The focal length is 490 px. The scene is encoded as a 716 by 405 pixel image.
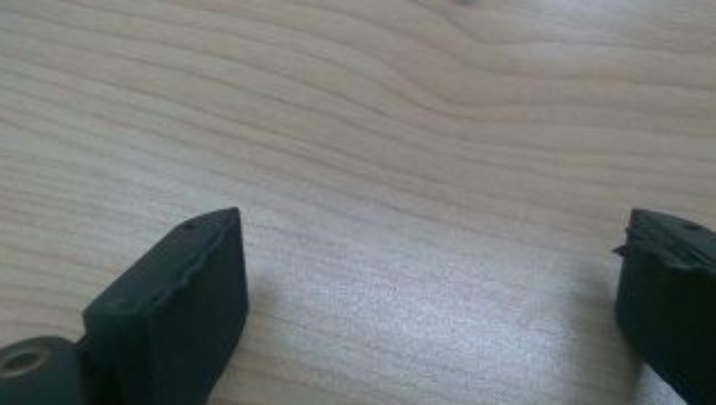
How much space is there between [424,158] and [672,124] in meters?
0.07

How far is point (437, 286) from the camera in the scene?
106 millimetres

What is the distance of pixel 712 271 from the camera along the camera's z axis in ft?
0.21

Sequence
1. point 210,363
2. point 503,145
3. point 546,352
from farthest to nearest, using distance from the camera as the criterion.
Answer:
point 503,145 > point 546,352 > point 210,363

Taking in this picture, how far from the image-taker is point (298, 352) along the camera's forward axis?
101mm

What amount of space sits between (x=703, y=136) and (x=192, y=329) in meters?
0.13

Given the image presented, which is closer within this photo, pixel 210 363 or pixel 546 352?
pixel 210 363

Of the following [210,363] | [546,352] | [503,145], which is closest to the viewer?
[210,363]

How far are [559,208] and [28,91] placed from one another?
5.64 inches

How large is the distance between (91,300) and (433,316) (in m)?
0.07

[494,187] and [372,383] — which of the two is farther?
[494,187]

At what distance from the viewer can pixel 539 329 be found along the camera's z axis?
10.0cm

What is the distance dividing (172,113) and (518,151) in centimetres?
9.1

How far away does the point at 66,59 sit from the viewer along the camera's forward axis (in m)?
0.14

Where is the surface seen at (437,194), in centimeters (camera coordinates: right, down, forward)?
(1.9, -0.2, 11.7)

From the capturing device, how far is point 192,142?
0.13 m

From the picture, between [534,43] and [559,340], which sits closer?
[559,340]

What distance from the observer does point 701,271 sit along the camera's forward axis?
0.07 meters

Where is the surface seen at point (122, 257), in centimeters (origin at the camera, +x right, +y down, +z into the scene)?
(-5.2, 1.2, 11.3)

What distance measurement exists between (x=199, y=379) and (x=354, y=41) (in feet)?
0.34

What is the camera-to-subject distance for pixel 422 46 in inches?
5.54

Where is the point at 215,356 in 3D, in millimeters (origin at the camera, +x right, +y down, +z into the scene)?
(-22, 24, 79)

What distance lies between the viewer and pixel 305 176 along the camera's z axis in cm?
12.1
